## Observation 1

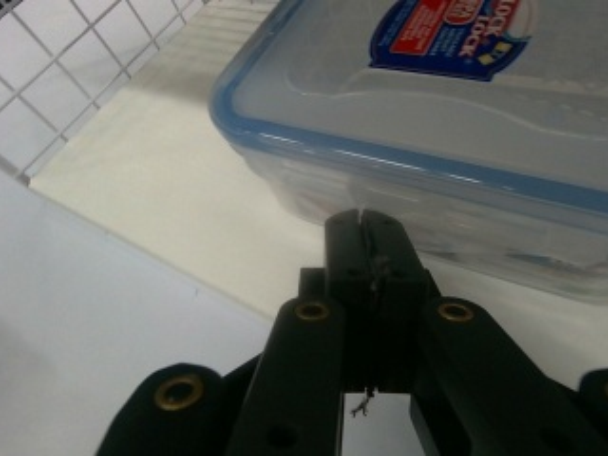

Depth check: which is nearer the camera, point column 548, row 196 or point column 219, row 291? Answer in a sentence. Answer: Looking at point column 548, row 196 and point column 219, row 291, what sits nearer the lens is point column 548, row 196.
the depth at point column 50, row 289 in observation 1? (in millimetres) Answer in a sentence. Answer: The depth of point column 50, row 289 in observation 1 is 183 millimeters.
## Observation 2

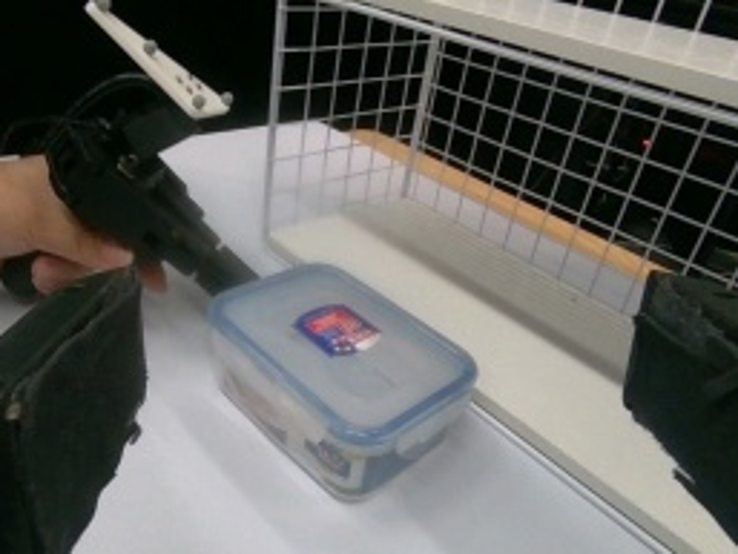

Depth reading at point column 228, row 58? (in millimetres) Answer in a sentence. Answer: Seen from the camera, point column 228, row 58 lies at a depth of 869 millimeters.
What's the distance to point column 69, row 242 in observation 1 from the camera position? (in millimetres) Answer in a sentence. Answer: Looking through the camera, point column 69, row 242 in observation 1 is about 196 millimeters away.
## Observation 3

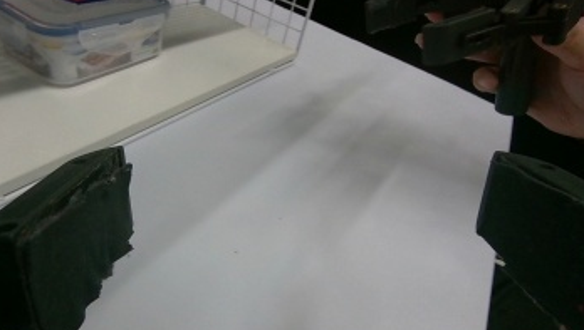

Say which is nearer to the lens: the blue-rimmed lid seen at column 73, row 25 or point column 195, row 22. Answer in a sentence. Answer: The blue-rimmed lid seen at column 73, row 25 and point column 195, row 22 differ in depth, and the closer of them is the blue-rimmed lid seen at column 73, row 25.
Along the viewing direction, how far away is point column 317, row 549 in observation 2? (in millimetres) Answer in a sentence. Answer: The distance between the lens and point column 317, row 549 in observation 2 is 263 millimeters.
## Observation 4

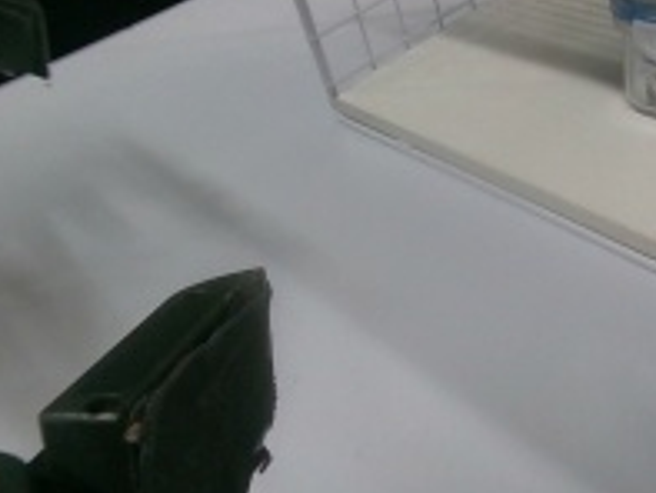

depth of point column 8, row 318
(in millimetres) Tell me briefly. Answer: Point column 8, row 318 is at a depth of 335 millimeters.
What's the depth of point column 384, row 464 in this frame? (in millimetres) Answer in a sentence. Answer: From where the picture was taken, point column 384, row 464 is about 222 millimeters away.
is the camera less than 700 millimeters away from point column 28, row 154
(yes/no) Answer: Yes
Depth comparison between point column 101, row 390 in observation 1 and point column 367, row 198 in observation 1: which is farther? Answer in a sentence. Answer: Of point column 101, row 390 in observation 1 and point column 367, row 198 in observation 1, the one sitting further away is point column 101, row 390 in observation 1.
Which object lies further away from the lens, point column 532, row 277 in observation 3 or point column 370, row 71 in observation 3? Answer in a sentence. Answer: Given point column 532, row 277 in observation 3 and point column 370, row 71 in observation 3, the farther one from the lens is point column 370, row 71 in observation 3.
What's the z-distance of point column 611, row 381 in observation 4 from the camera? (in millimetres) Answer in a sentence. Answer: Seen from the camera, point column 611, row 381 in observation 4 lies at a depth of 217 millimeters.
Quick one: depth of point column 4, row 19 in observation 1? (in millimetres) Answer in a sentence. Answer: The distance from the camera to point column 4, row 19 in observation 1 comes out to 368 millimeters.
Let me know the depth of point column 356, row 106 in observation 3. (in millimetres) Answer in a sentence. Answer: The distance from the camera to point column 356, row 106 in observation 3 comes out to 400 millimeters.
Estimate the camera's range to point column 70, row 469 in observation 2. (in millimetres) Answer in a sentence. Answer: Relative to the camera, point column 70, row 469 in observation 2 sits at a depth of 70 millimeters.
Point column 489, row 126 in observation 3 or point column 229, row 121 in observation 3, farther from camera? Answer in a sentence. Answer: Between point column 489, row 126 in observation 3 and point column 229, row 121 in observation 3, the greater distance from the camera belongs to point column 489, row 126 in observation 3.
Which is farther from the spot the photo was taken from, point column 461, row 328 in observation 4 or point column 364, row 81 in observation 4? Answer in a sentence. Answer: Given point column 461, row 328 in observation 4 and point column 364, row 81 in observation 4, the farther one from the lens is point column 364, row 81 in observation 4.
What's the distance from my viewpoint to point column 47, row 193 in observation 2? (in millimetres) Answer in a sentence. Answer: The distance between the lens and point column 47, row 193 in observation 2 is 315 millimeters.
